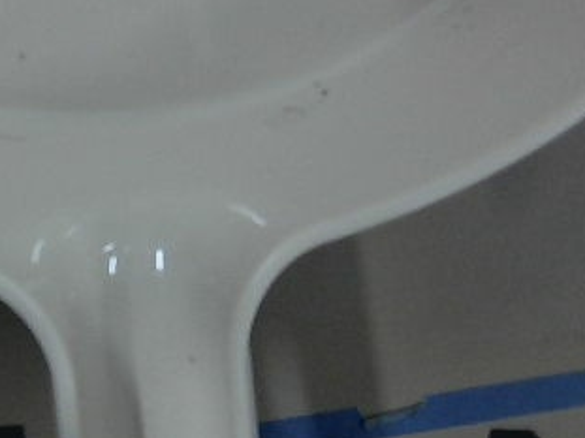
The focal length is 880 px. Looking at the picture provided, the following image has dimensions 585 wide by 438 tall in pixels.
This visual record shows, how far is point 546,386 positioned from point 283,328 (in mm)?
69

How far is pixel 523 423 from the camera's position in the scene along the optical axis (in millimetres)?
227

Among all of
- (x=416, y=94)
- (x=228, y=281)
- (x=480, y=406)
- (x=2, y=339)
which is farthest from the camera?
(x=480, y=406)

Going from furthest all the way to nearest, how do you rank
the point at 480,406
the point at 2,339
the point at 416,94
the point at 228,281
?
the point at 480,406
the point at 2,339
the point at 416,94
the point at 228,281

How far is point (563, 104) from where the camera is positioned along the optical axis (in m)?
0.16

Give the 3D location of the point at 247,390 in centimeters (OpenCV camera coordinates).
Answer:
(-0.7, 2.8, 14.4)

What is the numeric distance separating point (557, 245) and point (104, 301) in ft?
0.39

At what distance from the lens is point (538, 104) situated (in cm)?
16.0

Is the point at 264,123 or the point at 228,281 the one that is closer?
the point at 228,281

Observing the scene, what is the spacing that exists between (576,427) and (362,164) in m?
0.11

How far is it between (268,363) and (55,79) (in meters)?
0.08

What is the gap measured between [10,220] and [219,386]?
4.7 cm

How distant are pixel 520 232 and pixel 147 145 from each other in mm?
92

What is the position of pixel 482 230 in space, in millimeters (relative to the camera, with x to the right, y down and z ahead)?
(44, 3, 212)

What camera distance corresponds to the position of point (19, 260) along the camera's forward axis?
0.472ft

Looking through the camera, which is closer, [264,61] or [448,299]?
[264,61]

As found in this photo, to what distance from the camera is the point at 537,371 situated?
224 mm

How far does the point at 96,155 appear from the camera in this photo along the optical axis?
0.17m

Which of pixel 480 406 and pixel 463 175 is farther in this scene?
pixel 480 406

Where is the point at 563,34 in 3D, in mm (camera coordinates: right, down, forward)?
(50, -34, 172)

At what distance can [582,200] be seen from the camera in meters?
0.21

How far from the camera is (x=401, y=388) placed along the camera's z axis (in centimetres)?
21.9

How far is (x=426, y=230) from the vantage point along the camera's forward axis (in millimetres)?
210
